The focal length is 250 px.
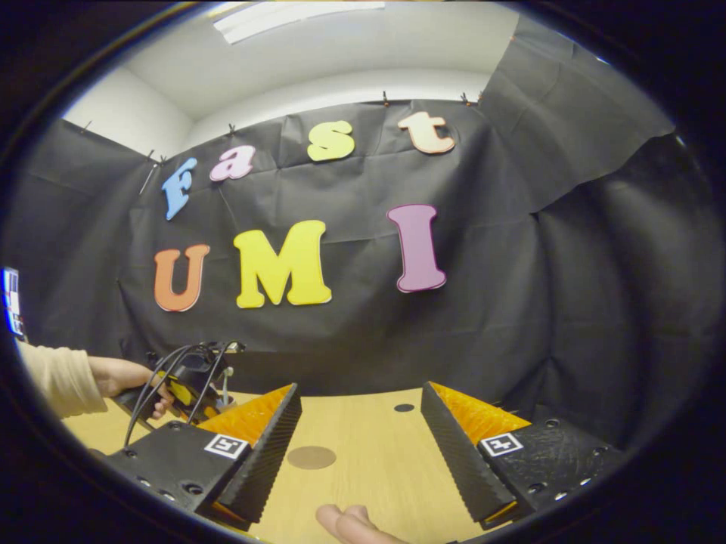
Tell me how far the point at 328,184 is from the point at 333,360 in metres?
0.71

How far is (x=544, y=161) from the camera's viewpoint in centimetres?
51.8

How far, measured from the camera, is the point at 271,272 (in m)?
0.79

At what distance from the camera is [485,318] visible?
658 millimetres

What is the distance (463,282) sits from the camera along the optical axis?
27.48 inches

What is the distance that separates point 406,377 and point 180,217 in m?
1.24

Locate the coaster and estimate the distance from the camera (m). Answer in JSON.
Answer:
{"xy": [311, 456], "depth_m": 0.326}

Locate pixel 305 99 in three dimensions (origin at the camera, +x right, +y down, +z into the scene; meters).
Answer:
(-0.337, -1.164, 1.050)

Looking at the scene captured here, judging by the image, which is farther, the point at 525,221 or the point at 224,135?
the point at 224,135

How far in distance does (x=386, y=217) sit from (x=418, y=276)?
0.25 metres

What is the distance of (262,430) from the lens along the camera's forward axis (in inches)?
3.13

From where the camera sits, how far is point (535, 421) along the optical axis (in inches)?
19.92

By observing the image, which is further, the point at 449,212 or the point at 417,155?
the point at 417,155

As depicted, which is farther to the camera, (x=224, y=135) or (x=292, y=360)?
(x=224, y=135)

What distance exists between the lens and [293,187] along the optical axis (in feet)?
2.90

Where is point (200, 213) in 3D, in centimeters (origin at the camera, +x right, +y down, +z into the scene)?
(-73.9, -30.8, 88.9)

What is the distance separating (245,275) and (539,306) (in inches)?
38.88

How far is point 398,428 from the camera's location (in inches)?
16.86
